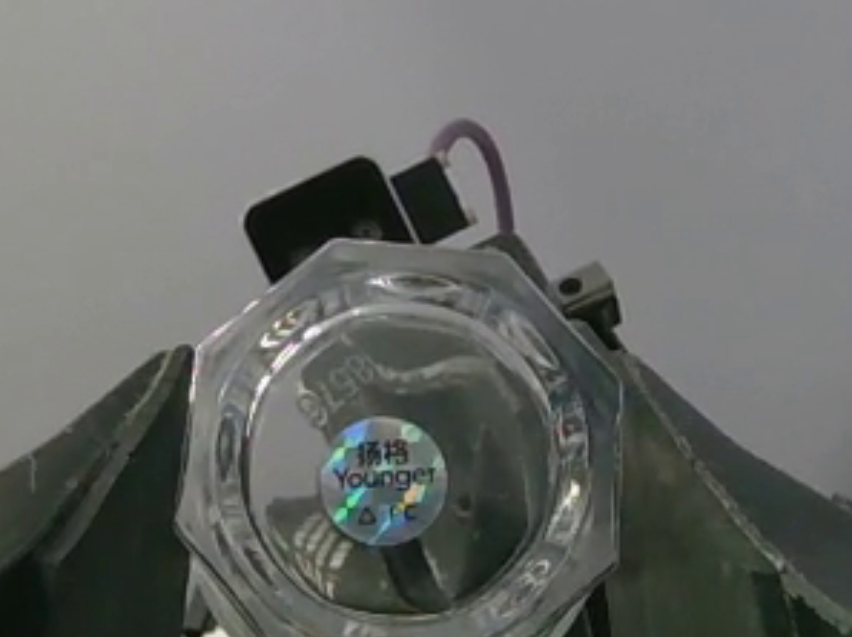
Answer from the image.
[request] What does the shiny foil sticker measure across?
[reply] Around 1.4 cm across.
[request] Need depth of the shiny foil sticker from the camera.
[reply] 12.8 cm or so.
